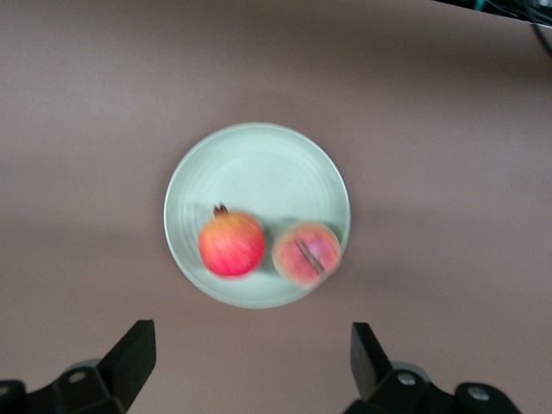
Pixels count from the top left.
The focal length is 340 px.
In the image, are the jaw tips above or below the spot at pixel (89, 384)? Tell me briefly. In the image, the jaw tips are above the spot at pixel (89, 384).
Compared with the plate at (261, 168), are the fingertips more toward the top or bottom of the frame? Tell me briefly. The fingertips are closer to the bottom edge than the plate at (261, 168).
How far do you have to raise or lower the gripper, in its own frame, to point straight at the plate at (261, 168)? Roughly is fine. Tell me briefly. It's 3 inches up.
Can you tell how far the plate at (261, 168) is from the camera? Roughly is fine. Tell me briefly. I'd estimate 17 inches.
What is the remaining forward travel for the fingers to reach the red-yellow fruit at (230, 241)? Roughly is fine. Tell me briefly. That'd be 8 inches.
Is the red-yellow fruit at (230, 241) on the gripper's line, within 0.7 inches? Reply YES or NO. NO
